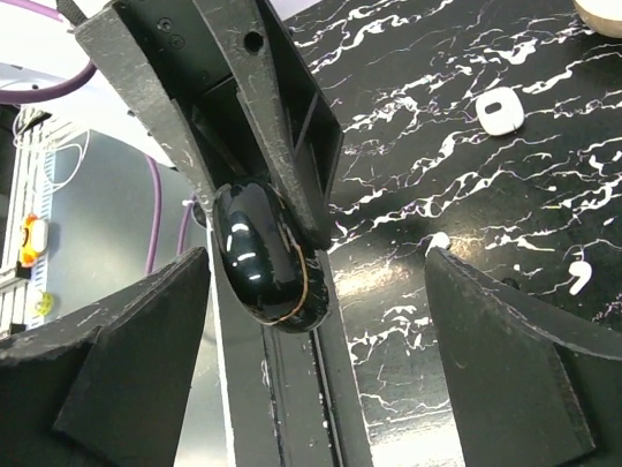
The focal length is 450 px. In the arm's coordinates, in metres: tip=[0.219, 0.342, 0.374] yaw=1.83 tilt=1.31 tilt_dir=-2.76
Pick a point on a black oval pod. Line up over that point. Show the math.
Black oval pod: pixel (263, 277)
Spot straight below the gripper: (313, 253)
Error right in the picture: about -0.007 m
Error up in the picture: about -0.012 m
Picture right, in the arm's axes = (cos(yaw), sin(yaw)) = (cos(1.83), sin(1.83)) = (-0.256, 0.967)
Picture up, in the arm's axes = (-sin(yaw), cos(yaw)) = (-0.967, -0.256)
Move = error right * picture right + error up * picture up = -0.007 * (-0.256, 0.967) + (-0.012) * (-0.967, -0.256) = (0.013, -0.004) m
New position = tip + move = (0.219, 0.342) + (0.013, -0.004) = (0.232, 0.338) m
Distance to move = sqrt(0.013^2 + (-0.004)^2) = 0.014 m
Lined up already (within 0.02 m)? 0.014 < 0.02, so yes
